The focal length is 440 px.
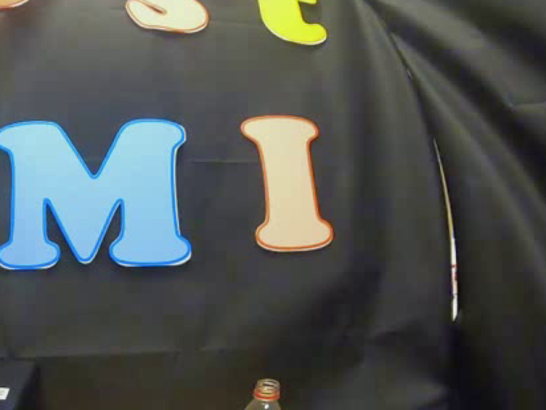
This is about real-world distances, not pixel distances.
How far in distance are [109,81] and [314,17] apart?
0.593 m

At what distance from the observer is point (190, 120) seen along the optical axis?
2.569 ft

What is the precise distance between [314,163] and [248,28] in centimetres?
36.9

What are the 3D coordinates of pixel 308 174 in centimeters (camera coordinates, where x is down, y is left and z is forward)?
(-6.9, -7.4, 86.9)

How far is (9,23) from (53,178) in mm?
408

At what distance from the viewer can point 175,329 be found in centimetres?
68.8

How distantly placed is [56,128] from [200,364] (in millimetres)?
539

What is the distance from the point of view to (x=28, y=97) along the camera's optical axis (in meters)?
0.658

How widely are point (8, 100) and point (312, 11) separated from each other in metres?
0.790

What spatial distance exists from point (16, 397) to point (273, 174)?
0.626 meters

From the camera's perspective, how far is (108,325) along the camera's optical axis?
0.638 meters

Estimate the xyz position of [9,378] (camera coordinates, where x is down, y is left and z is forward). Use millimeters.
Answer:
(263, 333, 436)

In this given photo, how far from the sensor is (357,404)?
82.6cm

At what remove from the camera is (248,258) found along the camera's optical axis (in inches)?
30.44

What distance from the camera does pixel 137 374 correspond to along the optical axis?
644 millimetres

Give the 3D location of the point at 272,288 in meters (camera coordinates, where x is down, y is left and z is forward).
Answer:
(0.170, -0.002, 0.783)

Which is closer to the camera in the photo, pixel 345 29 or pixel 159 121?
pixel 159 121

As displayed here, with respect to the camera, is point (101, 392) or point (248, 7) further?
point (248, 7)

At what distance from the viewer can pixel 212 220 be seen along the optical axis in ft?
2.482

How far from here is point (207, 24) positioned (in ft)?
2.850
